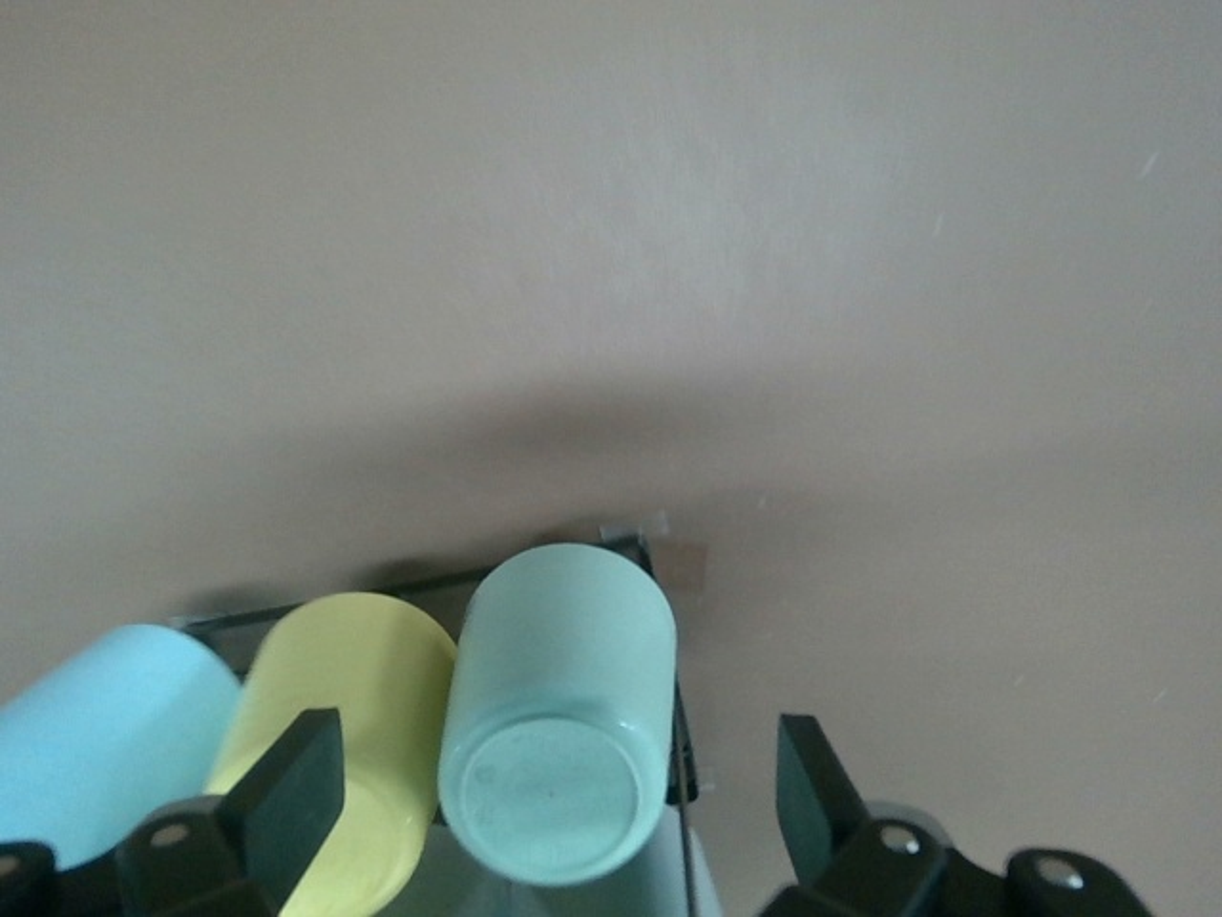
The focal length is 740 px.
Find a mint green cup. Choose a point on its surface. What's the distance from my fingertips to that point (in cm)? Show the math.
Where the fingertips would meet: pixel (567, 730), depth: about 16.4 cm
Mint green cup: pixel (562, 692), depth: about 18.8 cm
Forward = object depth - fingertip depth = 18.8 - 16.4 = 2.4 cm
Right of the fingertips: about -0.3 cm
Down from the fingertips: about -0.1 cm
Straight-line distance = sqrt(forward^2 + right^2 + down^2) = sqrt(2.4^2 + (-0.3)^2 + (-0.1)^2) = 2.4 cm
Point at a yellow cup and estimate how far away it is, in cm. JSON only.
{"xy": [371, 658], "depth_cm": 23.4}
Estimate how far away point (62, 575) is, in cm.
34.5
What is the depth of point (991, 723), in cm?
35.3
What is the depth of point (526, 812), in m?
0.19
